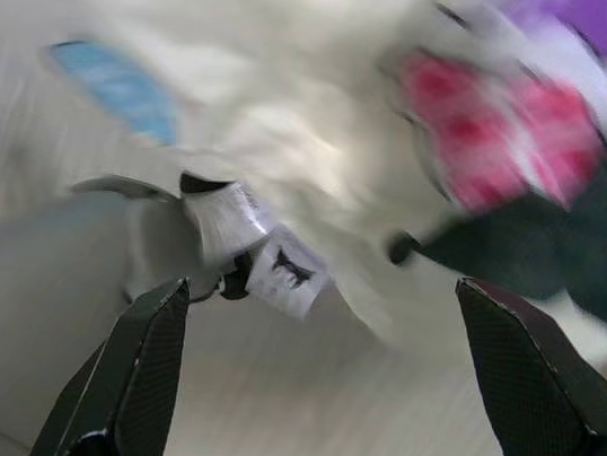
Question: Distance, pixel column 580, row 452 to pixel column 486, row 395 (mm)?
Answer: About 29 mm

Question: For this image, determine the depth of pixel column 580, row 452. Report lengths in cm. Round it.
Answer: About 7 cm

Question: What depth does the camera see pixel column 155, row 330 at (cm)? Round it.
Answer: About 8 cm

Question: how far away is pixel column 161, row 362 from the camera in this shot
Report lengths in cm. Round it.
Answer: About 9 cm

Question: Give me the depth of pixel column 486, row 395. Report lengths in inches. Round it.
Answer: About 4 in

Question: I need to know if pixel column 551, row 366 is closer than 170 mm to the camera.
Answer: Yes

